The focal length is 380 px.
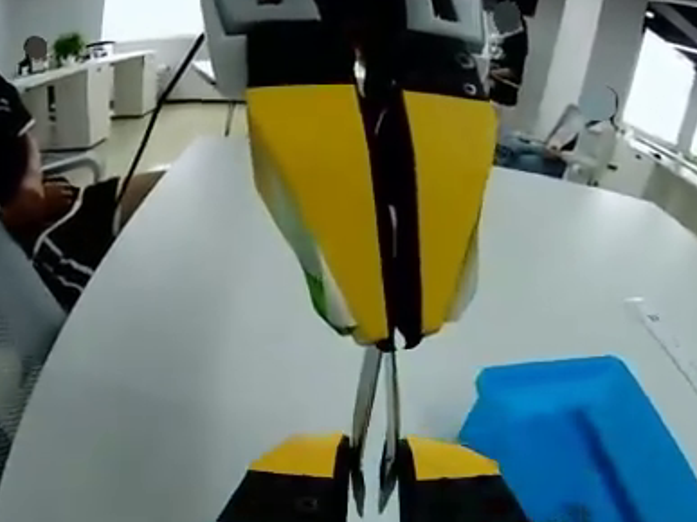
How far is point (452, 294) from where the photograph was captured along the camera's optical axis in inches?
2.63

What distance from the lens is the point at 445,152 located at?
0.230 feet

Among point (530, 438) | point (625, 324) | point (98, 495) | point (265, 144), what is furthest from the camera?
point (625, 324)

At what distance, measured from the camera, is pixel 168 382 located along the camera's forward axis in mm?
221

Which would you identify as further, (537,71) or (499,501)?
(537,71)

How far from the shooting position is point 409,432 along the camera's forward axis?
21.6 centimetres

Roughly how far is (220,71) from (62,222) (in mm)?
860

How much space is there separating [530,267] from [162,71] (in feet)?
14.709

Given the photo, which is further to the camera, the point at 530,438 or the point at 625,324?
the point at 625,324

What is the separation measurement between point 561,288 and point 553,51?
4.548 metres

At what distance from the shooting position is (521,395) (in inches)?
8.20

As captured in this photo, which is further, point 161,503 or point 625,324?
point 625,324

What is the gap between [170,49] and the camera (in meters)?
3.446

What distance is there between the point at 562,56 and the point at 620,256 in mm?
4068

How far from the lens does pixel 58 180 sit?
0.781 metres

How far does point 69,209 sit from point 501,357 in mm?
924

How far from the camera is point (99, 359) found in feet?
0.729

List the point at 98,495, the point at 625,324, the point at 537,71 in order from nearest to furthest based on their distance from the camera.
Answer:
the point at 98,495
the point at 625,324
the point at 537,71

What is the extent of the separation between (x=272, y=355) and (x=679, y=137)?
6239 millimetres

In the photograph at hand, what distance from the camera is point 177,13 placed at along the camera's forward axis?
3.234 meters

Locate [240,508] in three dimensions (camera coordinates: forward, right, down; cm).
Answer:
(6.8, -2.5, 5.3)

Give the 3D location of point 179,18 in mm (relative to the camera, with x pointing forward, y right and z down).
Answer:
(3273, -1918, -2649)

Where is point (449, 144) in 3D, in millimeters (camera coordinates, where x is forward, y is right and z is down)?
(70, 20, -23)
